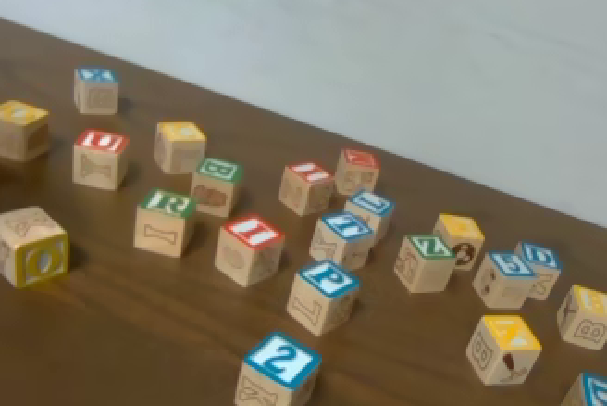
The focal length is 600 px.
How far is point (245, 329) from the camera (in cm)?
34.9
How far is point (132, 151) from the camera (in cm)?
47.9
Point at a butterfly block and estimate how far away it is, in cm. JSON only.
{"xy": [502, 347], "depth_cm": 35.3}
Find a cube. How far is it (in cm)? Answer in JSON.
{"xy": [280, 367], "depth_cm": 28.8}
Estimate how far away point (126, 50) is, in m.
0.626
